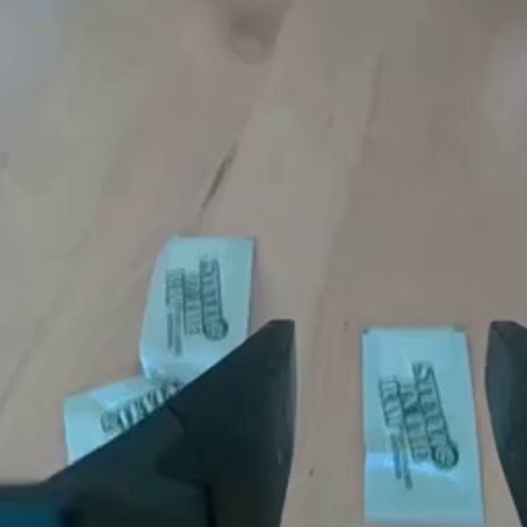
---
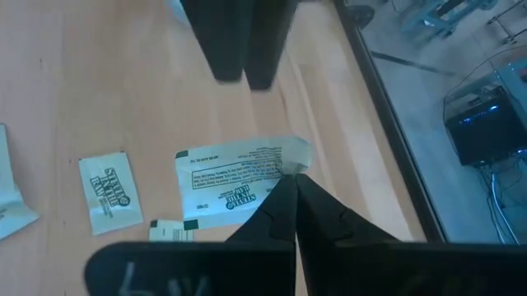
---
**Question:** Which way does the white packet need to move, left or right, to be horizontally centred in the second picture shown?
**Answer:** right

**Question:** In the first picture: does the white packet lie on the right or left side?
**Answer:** right

